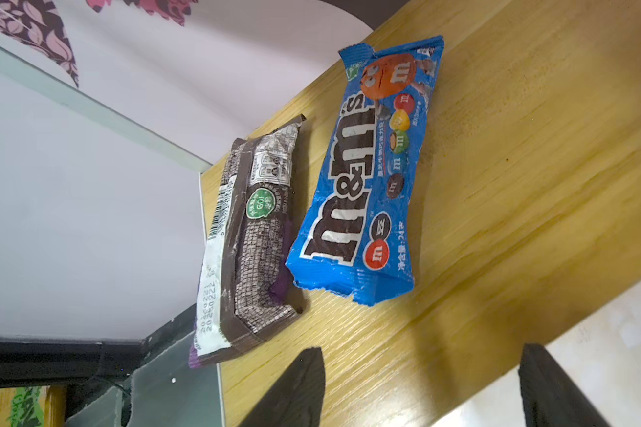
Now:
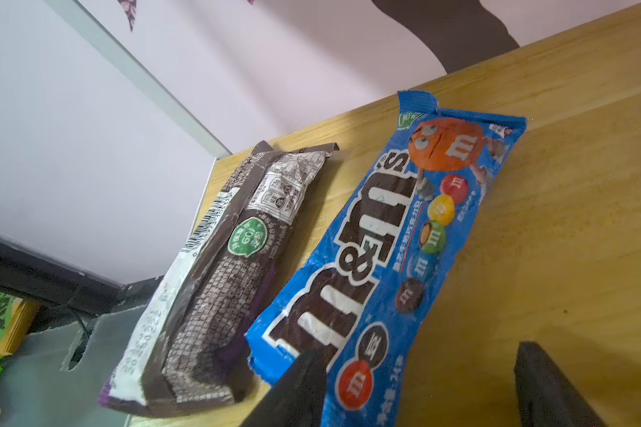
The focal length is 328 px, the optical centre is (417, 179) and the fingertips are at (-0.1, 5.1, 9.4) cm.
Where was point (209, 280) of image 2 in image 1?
[244, 242]
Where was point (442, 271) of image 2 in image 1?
[412, 160]
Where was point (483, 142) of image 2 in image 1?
[415, 64]
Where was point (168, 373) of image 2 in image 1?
[241, 311]
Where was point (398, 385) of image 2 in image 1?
[405, 241]
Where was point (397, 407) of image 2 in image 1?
[409, 255]
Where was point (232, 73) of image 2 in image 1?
[185, 92]
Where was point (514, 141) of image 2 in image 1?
[439, 56]
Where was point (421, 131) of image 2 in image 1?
[367, 73]
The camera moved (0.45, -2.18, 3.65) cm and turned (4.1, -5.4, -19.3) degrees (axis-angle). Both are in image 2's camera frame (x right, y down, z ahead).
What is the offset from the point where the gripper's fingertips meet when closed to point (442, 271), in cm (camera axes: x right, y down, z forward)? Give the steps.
In image 1: (412, 160)
Lens distortion: small, but non-square pixels can throw off triangulation
Depth by eye ≈ 11.1 cm
Right of the camera ≈ 0.9 cm
Down from the camera ≈ 2.9 cm
Offset = (right, down, depth) − fingertips = (0.9, 2.9, 11.1) − (-0.1, 5.1, 9.4) = (1.0, -2.2, 1.7) cm
Would the fingertips close on that exact spot? no
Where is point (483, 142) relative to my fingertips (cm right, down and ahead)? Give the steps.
In image 1: (415, 64)
Lens distortion: small, but non-square pixels can throw off triangulation
Depth by eye ≈ 13.1 cm
Right of the camera = (x − centre x) × depth ÷ focal length = (483 − 417) × 13.1 ÷ 328 = 2.6 cm
Down from the camera = (y − centre y) × depth ÷ focal length = (142 − 179) × 13.1 ÷ 328 = -1.5 cm
Offset = (right, down, depth) − fingertips = (2.6, -1.5, 13.1) − (-0.1, 5.1, 9.4) = (2.7, -6.6, 3.7) cm
Would the fingertips close on that exact spot? no
